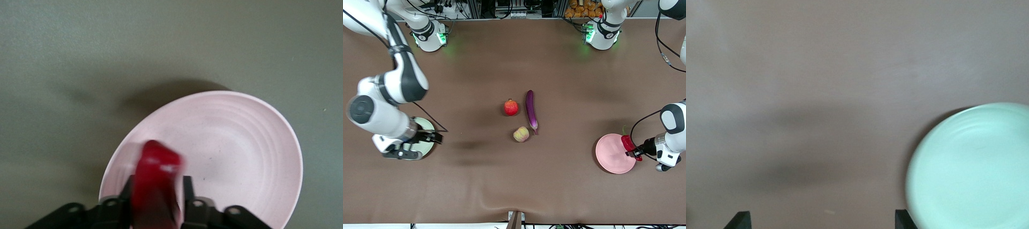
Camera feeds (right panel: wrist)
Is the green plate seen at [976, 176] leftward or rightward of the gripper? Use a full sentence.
The green plate seen at [976, 176] is positioned to the gripper's right.
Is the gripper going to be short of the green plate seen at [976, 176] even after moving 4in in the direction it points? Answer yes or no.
Yes.
